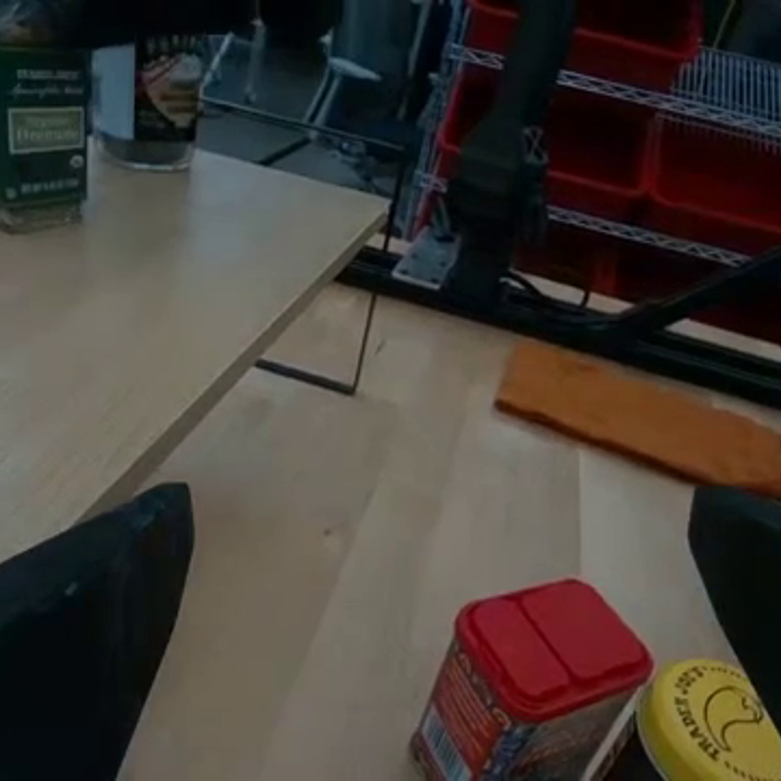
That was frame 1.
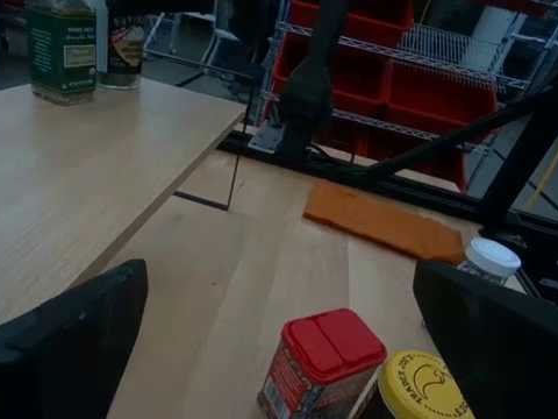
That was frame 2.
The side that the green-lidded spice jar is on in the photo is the left.
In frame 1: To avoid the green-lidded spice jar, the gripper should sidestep right.
